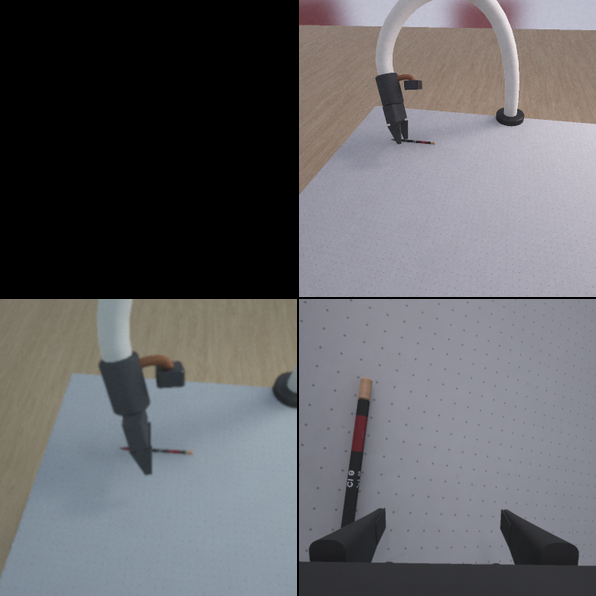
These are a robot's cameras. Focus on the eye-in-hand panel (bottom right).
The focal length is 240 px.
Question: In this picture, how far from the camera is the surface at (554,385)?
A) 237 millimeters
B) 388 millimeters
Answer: A

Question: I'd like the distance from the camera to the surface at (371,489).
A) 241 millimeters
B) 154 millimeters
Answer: B

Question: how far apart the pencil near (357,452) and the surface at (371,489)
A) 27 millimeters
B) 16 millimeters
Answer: A

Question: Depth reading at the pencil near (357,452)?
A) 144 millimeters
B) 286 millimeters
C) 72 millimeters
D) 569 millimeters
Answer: A

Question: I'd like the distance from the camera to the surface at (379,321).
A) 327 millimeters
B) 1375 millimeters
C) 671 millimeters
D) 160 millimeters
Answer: D

